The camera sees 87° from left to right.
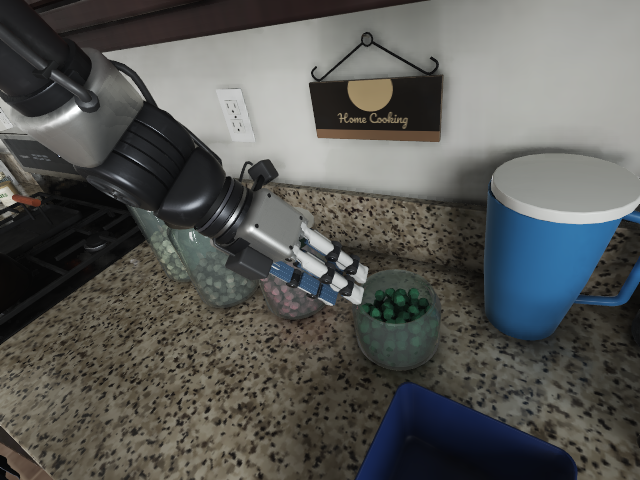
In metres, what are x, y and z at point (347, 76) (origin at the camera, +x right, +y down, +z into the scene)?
(0.048, -0.287, 0.594)

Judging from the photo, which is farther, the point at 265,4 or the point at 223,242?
the point at 223,242

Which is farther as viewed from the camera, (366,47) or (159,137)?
(366,47)

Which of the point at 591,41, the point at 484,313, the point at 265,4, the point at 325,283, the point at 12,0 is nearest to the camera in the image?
the point at 12,0

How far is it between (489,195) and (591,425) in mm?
324

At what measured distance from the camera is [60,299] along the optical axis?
84.0 cm

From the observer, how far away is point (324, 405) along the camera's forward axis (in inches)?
20.28

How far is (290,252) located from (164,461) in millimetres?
396

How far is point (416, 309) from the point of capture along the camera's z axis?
1.784 feet

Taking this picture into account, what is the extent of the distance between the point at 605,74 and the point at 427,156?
25.4 centimetres

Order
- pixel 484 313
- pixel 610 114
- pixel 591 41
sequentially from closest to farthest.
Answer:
pixel 591 41
pixel 610 114
pixel 484 313

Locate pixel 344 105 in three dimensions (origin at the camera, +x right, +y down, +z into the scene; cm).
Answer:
(4.5, -24.5, 61.6)

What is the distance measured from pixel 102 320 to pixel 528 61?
0.92 m

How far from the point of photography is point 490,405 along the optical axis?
47.6 cm

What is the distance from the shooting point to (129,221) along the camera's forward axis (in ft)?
3.65

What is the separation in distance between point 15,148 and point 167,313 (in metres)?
1.04

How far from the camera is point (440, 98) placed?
1.745ft

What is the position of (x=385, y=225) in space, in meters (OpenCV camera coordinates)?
(0.140, -0.031, 0.721)

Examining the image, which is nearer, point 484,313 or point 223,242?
point 223,242

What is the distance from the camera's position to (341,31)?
21.83 inches

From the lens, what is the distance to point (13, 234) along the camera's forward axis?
1078 mm

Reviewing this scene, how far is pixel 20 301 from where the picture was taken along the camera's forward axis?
2.809 ft

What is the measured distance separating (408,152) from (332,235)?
11.00 inches
